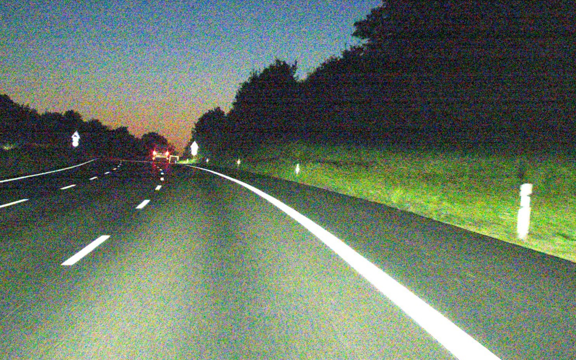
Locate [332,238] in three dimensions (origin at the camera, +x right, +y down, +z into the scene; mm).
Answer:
(779, 1015, 23305)

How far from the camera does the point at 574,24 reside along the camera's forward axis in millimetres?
38907

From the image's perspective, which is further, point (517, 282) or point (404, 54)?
point (404, 54)

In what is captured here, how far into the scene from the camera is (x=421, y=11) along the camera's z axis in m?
76.8

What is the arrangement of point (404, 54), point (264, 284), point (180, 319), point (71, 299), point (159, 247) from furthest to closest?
point (404, 54) > point (159, 247) > point (264, 284) > point (71, 299) > point (180, 319)

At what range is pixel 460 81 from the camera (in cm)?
5127

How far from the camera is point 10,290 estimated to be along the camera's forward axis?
14.5m

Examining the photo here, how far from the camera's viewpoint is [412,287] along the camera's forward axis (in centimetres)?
1491

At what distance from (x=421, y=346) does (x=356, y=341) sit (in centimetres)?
58

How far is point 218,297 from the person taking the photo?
14.0 meters

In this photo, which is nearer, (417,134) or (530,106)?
(530,106)

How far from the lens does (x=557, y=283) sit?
51.1 ft

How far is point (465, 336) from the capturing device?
1114 cm

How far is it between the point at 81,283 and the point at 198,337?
190 inches

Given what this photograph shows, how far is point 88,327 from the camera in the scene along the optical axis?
11.5 metres

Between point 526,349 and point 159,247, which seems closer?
point 526,349

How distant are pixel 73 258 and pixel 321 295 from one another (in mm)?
5439

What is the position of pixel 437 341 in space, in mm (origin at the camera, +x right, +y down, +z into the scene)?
(1218, 1303, 10904)

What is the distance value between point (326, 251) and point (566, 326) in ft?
28.3

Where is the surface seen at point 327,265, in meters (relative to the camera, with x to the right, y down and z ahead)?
(0.53, 1.14, 18.03)

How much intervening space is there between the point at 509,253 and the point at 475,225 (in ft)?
22.3

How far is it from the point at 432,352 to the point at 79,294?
4947 mm

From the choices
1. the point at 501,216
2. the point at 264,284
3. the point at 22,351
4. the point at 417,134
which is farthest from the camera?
the point at 417,134
